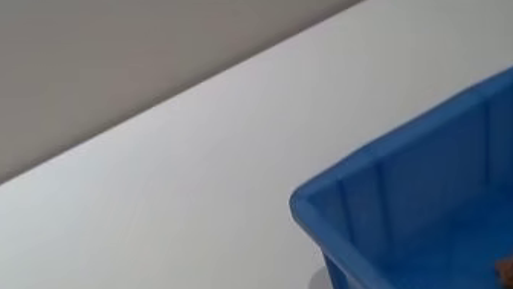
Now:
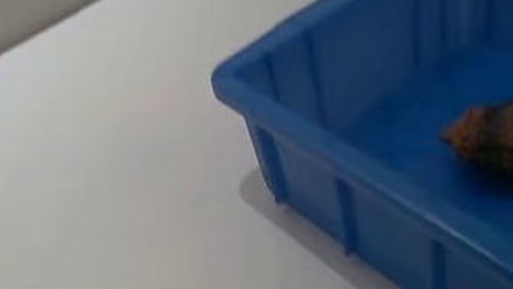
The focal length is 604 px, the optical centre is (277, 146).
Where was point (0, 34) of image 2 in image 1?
[125, 100]
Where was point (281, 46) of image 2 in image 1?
[353, 176]
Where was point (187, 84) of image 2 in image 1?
[276, 171]
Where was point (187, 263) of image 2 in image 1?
out of view
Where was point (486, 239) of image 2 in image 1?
out of view
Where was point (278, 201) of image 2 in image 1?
out of view
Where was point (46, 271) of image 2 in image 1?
out of view
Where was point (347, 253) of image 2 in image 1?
out of view
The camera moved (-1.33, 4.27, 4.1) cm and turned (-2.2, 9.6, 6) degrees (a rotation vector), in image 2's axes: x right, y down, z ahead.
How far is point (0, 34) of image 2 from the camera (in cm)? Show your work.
Match in image 1: (125, 100)
Lens distortion: small
With the camera's turn undone = (125, 100) rotated by (2.2, -9.6, -6) degrees = (5, 96)
Parallax in y = 96 - 34 = 62 px
Pixels from centre = 96 - 146 = -50 px
Depth = (focal length * move down - pixels from centre * move ahead) / parallax = (604 * 4.27 - (-50) * 4.1) / 62 = (2579.08 - (-205)) / 62 = 2784.08 / 62 = 44.9 cm
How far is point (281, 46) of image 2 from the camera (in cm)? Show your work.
Match in image 1: (353, 176)
Lens distortion: small
With the camera's turn undone = (353, 176) rotated by (2.2, -9.6, -6) degrees = (253, 150)
Parallax in y = 150 - 46 = 104 px
Pixels from centre = 150 - 146 = 4 px
Depth = (focal length * move down - pixels from centre * move ahead) / parallax = (604 * 4.27 - 4 * 4.1) / 104 = (2579.08 - 16.4) / 104 = 2562.68 / 104 = 24.6 cm
